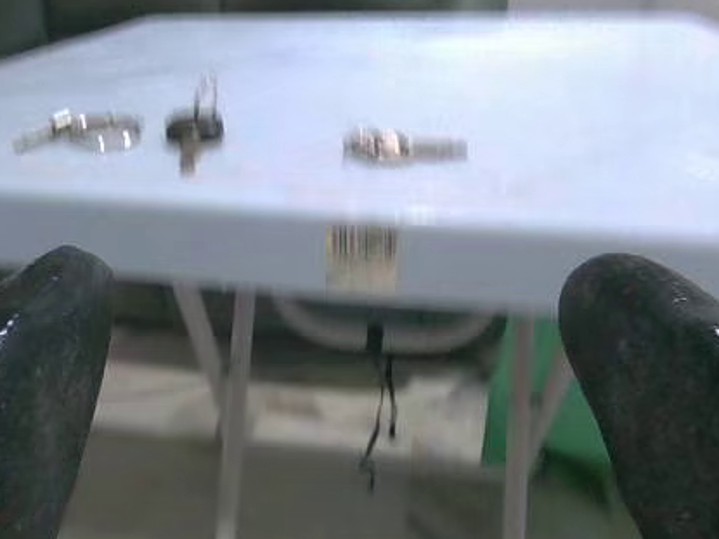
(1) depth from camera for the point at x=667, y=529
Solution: 81 mm
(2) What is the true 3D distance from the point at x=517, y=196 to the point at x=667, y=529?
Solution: 247 mm
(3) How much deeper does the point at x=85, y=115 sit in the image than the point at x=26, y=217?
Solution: 124 mm
